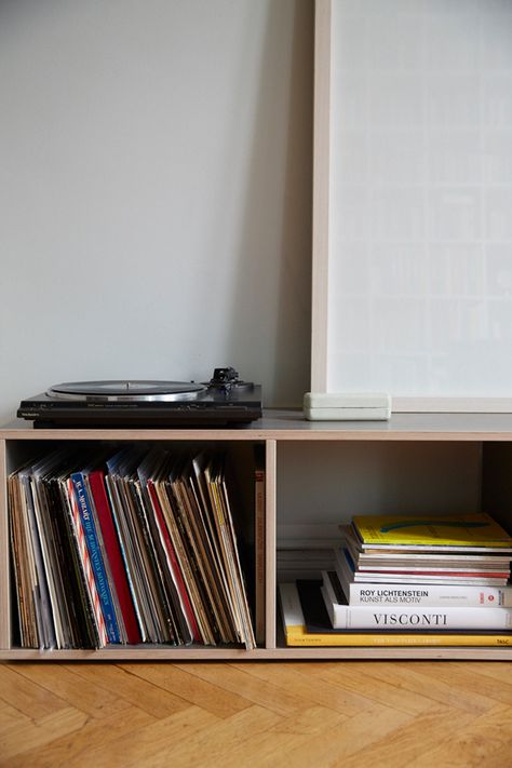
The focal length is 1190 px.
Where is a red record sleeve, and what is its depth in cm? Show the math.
Position in the image: (115, 554)
Endpoints: (95, 470), (136, 643)
Size in pixels = √((136 − 95)² + (643 − 470)²) = 178 px
Real size ≈ 32.0 cm
Depth = focal length × real size / size in pixels = 1190 × 32.0 / 178 = 213.9 cm
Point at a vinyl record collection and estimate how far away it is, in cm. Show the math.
Position in the image: (125, 549)
Endpoints: (11, 529), (242, 570)
Size in pixels = √((242 − 11)² + (570 − 529)²) = 235 px
Real size ≈ 42.2 cm
Depth = focal length × real size / size in pixels = 1190 × 42.2 / 235 = 213.7 cm
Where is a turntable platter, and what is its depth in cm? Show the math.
Position in the image: (126, 391)
Endpoints: (46, 391), (204, 390)
Size in pixels = √((204 − 46)² + (391 − 390)²) = 158 px
Real size ≈ 28.5 cm
Depth = focal length × real size / size in pixels = 1190 × 28.5 / 158 = 214.7 cm
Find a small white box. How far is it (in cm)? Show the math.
Position in the image: (347, 406)
Endpoints: (304, 406), (390, 406)
Size in pixels = 390 − 304 = 86 px
Real size ≈ 16.1 cm
Depth = focal length × real size / size in pixels = 1190 × 16.1 / 86 = 222.8 cm
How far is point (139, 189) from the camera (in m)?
2.421
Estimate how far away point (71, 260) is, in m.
2.433
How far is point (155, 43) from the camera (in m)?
2.398
